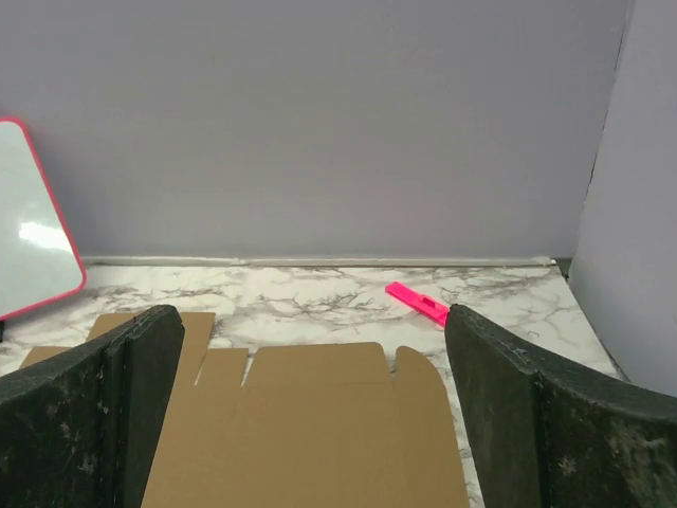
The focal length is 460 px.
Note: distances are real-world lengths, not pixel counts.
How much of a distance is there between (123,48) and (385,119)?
38.4 centimetres

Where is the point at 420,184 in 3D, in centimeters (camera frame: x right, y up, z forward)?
(12.6, 10.7, 71.4)

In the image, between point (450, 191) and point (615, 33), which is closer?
point (615, 33)

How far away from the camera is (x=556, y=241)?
29.46 inches

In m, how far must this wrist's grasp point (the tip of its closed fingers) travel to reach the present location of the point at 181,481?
0.389

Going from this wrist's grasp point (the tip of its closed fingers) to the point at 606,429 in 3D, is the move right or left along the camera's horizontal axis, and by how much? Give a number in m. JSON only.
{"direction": "right", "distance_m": 0.046}

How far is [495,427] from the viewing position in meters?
0.105

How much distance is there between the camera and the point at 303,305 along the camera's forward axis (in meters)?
0.678

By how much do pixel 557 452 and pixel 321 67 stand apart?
0.630 m

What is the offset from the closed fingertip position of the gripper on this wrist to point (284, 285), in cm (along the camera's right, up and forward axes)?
(-7.8, -2.9, 57.5)

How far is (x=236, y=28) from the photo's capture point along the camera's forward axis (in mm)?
612

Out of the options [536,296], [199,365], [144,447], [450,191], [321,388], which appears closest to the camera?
[144,447]

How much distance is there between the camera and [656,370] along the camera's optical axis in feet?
1.712

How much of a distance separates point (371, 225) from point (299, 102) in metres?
0.228

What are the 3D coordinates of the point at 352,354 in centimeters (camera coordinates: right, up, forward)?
(1.8, -12.7, 58.5)

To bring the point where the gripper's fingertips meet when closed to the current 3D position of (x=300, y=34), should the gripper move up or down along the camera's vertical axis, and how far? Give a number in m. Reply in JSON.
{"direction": "up", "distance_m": 0.313}

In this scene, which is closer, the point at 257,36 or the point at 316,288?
the point at 257,36

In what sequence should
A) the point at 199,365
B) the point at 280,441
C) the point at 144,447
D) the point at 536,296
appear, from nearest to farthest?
the point at 144,447
the point at 280,441
the point at 199,365
the point at 536,296

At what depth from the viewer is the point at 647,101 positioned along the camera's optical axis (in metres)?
0.540

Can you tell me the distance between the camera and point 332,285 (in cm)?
71.7

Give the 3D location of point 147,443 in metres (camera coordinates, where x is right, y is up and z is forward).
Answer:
(-0.051, -0.050, 0.119)

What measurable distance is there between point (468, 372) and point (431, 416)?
40.5 centimetres

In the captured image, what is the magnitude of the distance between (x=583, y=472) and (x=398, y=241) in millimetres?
707

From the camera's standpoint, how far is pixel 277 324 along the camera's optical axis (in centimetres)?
64.3

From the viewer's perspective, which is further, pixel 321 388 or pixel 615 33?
pixel 615 33

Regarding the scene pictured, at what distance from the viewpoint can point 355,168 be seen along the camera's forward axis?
2.325 feet

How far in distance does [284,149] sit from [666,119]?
48.3cm
